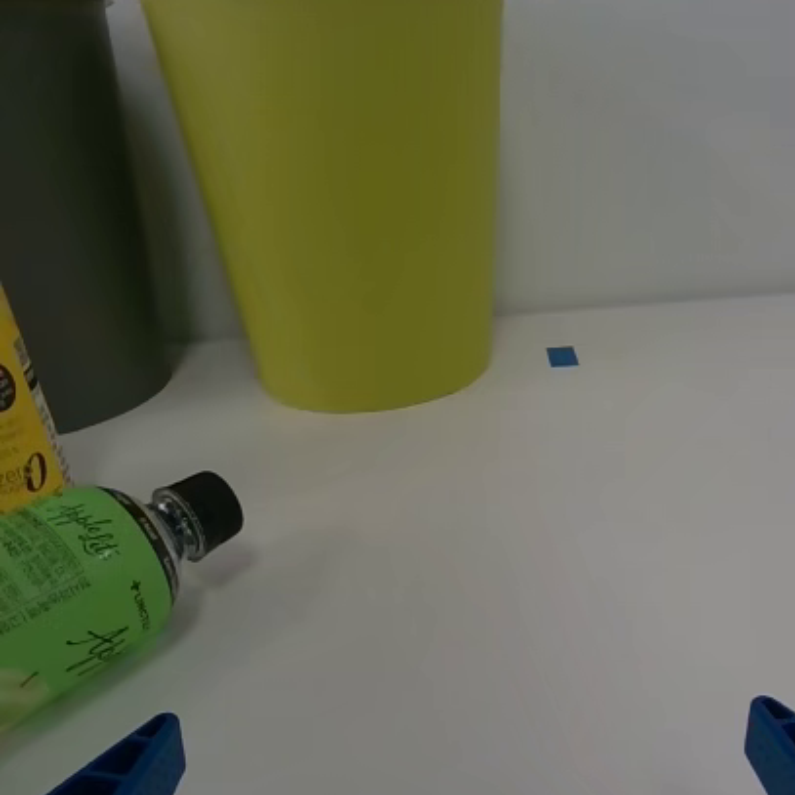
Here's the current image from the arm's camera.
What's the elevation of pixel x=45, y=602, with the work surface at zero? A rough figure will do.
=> 5cm
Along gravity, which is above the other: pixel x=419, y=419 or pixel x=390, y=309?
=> pixel x=390, y=309
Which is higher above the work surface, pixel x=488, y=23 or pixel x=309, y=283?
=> pixel x=488, y=23
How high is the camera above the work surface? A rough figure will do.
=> 19cm
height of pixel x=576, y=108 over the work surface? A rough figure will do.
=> 15cm
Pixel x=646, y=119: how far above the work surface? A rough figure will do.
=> 14cm
